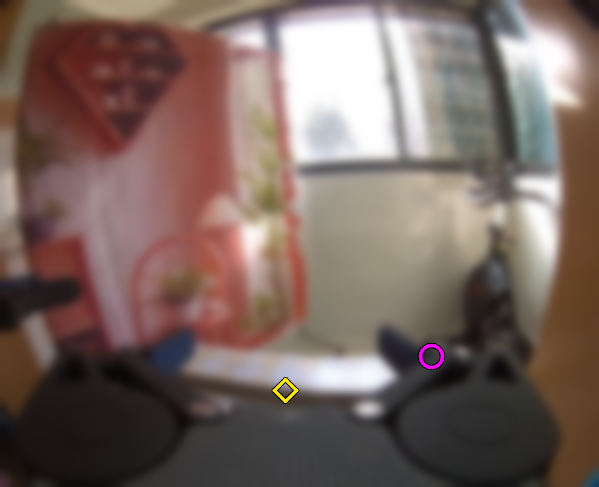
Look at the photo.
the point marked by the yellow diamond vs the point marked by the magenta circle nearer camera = point marked by the magenta circle
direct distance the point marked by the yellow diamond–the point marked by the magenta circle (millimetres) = 552
